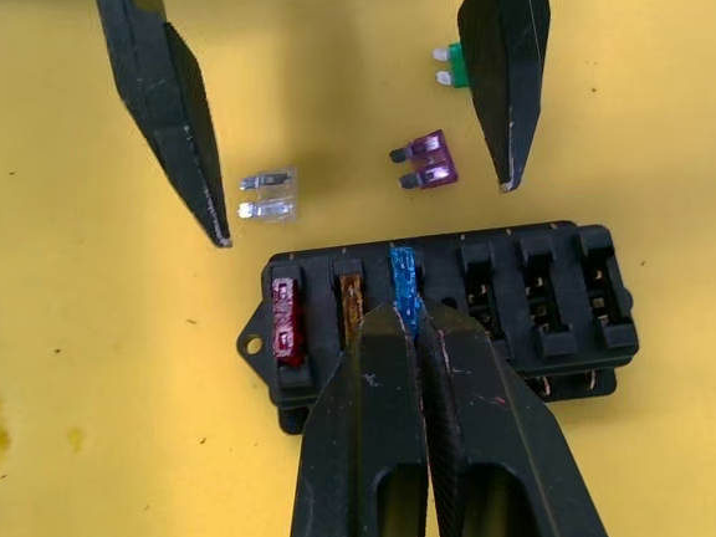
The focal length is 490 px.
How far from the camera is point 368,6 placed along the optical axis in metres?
0.185

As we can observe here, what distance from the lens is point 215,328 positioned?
0.502ft

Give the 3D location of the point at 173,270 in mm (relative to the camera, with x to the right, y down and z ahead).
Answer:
(-58, 1, 158)

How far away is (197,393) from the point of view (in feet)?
0.486

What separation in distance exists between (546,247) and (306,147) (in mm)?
86

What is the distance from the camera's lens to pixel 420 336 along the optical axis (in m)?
0.085

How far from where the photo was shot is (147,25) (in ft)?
0.354

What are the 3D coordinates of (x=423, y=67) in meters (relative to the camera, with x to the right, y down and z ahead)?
(0.023, -0.072, 0.177)

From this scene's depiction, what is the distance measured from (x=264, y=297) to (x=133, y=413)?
55 mm

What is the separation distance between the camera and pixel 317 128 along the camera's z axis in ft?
0.566

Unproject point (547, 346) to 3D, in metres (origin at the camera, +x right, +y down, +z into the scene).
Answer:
(0.048, 0.019, 0.124)

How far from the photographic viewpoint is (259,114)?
17.4 cm

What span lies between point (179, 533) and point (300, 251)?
0.282ft

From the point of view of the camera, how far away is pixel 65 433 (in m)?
0.147

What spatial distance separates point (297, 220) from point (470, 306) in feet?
0.208

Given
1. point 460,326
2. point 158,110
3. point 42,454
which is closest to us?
point 460,326

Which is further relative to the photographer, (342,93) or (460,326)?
(342,93)

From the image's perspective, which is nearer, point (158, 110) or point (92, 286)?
point (158, 110)

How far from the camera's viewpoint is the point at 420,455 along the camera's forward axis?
6.0 cm

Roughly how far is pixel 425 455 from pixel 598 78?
0.538 ft

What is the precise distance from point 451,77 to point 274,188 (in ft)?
0.239

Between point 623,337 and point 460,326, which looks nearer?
point 460,326

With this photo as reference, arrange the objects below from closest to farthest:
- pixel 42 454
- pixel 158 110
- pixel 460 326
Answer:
pixel 460 326 < pixel 158 110 < pixel 42 454
